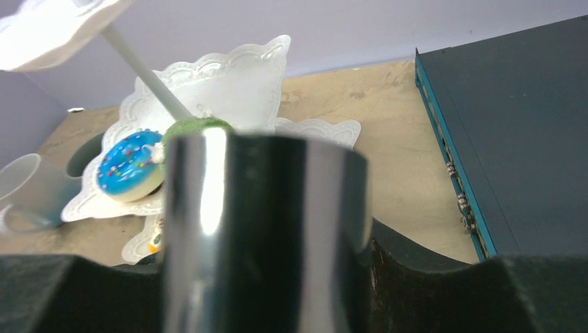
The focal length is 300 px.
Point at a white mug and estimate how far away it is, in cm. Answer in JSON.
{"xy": [39, 189], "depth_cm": 42.4}
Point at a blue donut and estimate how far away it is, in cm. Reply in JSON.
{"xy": [129, 173], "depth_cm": 23.5}
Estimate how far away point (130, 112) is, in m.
0.32
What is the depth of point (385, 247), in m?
0.09
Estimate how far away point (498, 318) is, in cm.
3.6
